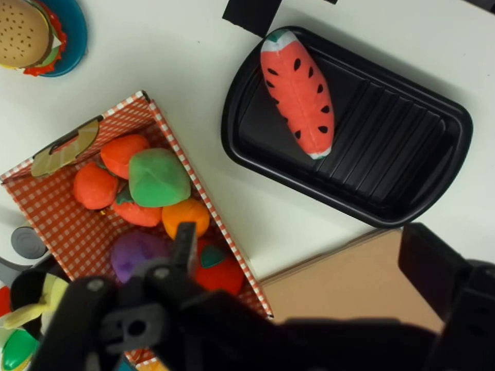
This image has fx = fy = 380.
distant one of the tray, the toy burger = tray
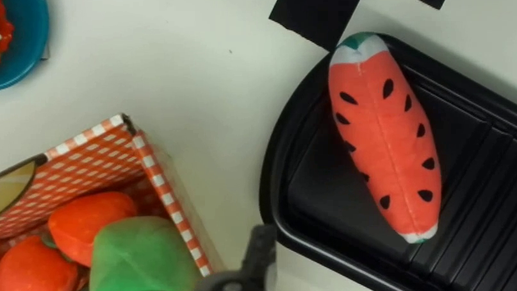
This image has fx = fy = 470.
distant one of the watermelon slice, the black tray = black tray
